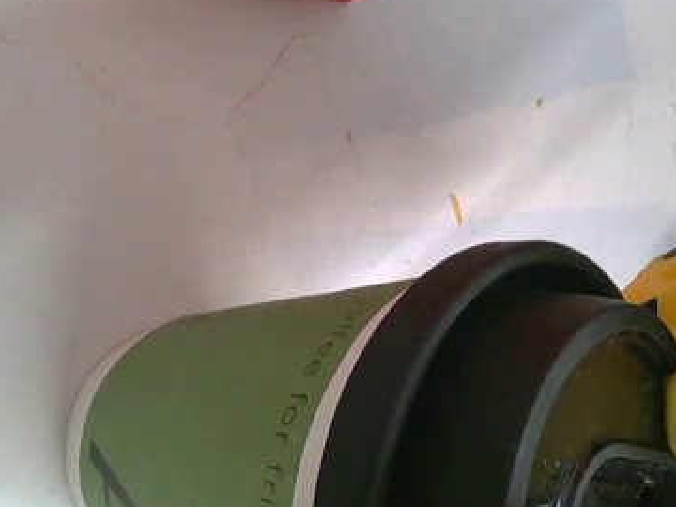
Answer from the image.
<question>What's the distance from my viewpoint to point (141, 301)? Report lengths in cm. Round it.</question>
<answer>19 cm</answer>
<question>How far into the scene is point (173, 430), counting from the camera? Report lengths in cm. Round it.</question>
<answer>13 cm</answer>
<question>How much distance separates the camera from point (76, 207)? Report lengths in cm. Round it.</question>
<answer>18 cm</answer>
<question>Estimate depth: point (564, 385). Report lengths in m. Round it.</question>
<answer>0.10 m</answer>
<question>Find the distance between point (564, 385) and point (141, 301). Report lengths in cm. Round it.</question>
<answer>12 cm</answer>
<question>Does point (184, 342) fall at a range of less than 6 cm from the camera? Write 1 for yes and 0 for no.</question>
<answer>0</answer>
